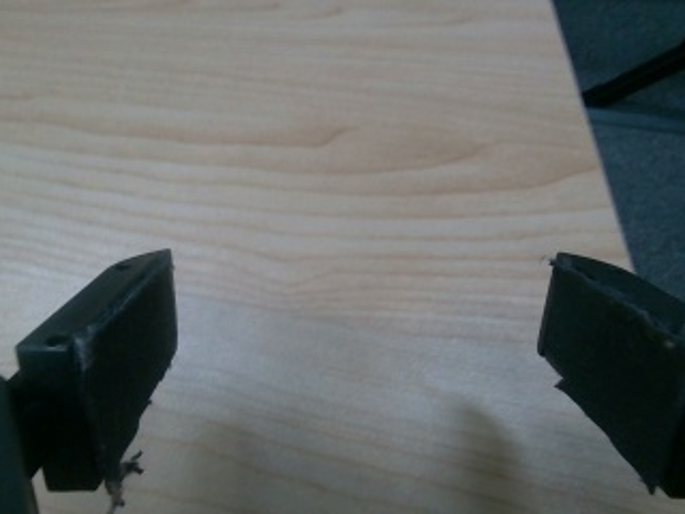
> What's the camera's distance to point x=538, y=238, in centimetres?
It's 15.2 cm away.
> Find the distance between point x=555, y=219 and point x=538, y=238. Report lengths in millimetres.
My estimate is 12 mm.
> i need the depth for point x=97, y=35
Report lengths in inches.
Approximately 8.6 in.
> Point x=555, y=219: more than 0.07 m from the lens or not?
yes
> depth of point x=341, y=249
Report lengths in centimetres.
Approximately 14.5 cm.
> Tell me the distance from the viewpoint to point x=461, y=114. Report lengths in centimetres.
Approximately 19.0 cm.
